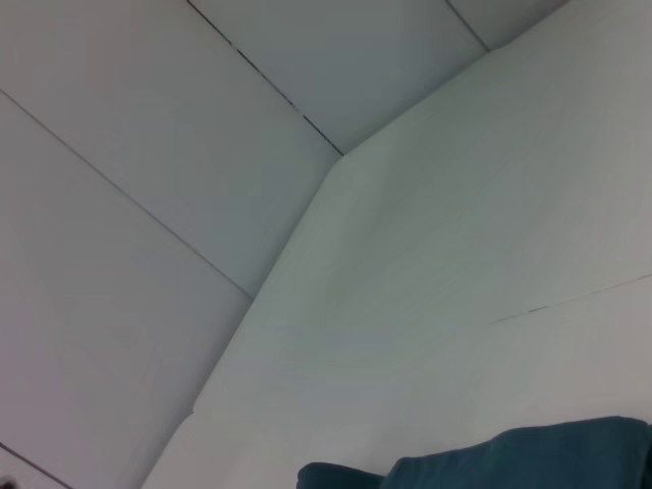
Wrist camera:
How far is the spot at pixel (259, 445) from me, looking through this camera? [inches] Reply in plain English. The spot at pixel (259, 445) appears at a camera distance of 25.4 in.
How far is the spot at pixel (563, 293) from me, looking through this camera? [inches] Reply in plain English. The spot at pixel (563, 293) appears at a camera distance of 17.3 in.
How far is the spot at pixel (340, 61) from me, looking through this camera? [inches] Reply in plain English. The spot at pixel (340, 61) appears at a camera distance of 41.8 in.
How far is the spot at pixel (265, 30) from me, looking through this camera? [inches] Reply in plain English. The spot at pixel (265, 30) appears at a camera distance of 42.5 in.
How far is the spot at pixel (343, 132) from me, looking through this camera? [inches] Reply in plain English. The spot at pixel (343, 132) appears at a camera distance of 46.7 in.
How far is the spot at pixel (521, 57) from me, looking through this camera? [inches] Reply in plain English. The spot at pixel (521, 57) appears at a camera distance of 32.8 in.
Is the spot at pixel (248, 474) more than 49 in from where the picture was taken? Answer yes or no. no
I'm wondering how far the spot at pixel (248, 474) is from the spot at pixel (521, 57). [inches] Reply in plain English. Straight-line distance, the spot at pixel (521, 57) to the spot at pixel (248, 474): 24.5 in.
